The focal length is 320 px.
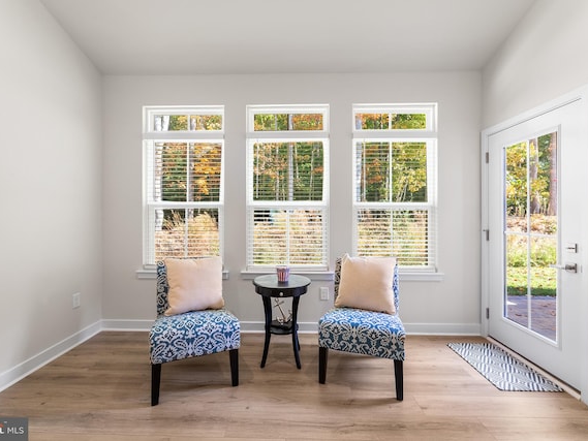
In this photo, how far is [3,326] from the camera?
2200 millimetres

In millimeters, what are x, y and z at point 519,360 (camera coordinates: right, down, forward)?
(1840, 1149, 2684)

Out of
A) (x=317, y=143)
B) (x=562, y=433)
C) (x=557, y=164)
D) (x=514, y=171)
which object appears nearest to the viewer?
(x=562, y=433)

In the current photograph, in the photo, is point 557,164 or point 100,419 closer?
point 100,419

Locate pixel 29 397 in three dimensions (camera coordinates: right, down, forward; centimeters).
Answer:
(-174, 116, 209)

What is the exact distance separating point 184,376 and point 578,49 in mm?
3537

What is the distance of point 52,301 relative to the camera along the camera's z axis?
2644 millimetres

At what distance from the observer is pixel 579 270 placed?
216 cm

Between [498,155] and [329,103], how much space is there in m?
1.64

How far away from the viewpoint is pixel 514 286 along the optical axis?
2822 mm

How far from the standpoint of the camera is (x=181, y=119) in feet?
11.1

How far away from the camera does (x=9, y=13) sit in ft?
7.33

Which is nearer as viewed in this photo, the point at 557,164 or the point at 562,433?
the point at 562,433

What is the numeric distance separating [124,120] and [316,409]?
3.16 m

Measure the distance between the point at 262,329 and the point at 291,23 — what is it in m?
2.86

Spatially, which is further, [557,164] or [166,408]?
[557,164]

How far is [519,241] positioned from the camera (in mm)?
2742

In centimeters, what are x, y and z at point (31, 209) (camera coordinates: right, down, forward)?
(-201, -9, 243)

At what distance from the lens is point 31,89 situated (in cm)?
243

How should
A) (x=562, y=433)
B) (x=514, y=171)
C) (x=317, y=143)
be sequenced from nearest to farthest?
(x=562, y=433) < (x=514, y=171) < (x=317, y=143)

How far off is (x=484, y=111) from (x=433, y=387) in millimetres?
2573

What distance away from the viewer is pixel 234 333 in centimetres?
226

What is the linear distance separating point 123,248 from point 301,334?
202cm
